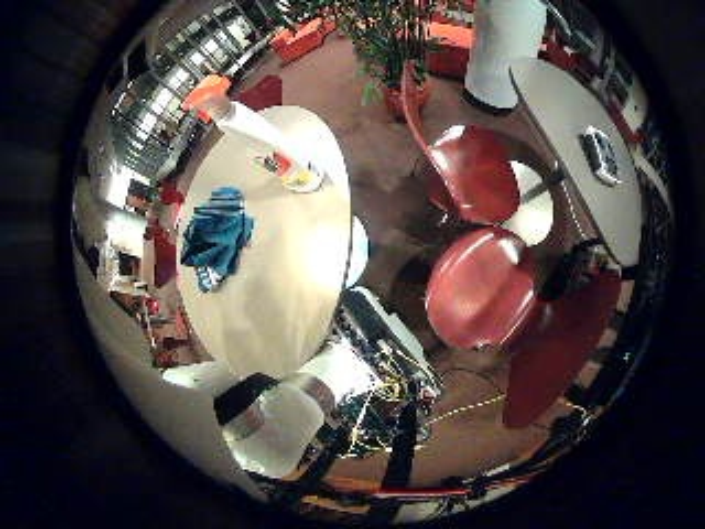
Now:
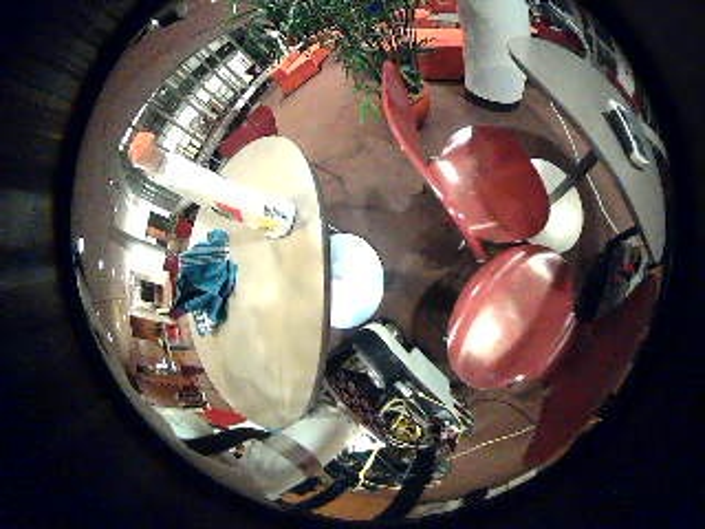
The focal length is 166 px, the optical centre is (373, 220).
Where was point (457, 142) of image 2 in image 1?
[449, 136]
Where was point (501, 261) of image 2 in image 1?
[474, 238]
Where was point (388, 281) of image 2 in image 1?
[372, 251]
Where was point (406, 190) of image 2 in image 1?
[395, 172]
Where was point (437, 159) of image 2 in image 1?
[431, 148]
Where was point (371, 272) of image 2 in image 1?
[357, 243]
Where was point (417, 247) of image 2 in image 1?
[400, 224]
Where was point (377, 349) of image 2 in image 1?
[363, 309]
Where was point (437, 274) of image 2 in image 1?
[416, 249]
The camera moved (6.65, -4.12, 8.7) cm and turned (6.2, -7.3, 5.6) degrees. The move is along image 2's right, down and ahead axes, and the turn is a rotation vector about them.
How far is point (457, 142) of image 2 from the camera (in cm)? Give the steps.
In image 1: (449, 136)
Lens distortion: too large to triangulate
Estimated depth ≈ 57.5 cm
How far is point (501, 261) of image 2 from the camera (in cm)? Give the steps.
In image 1: (474, 238)
Lens distortion: too large to triangulate
Estimated depth ≈ 43.2 cm
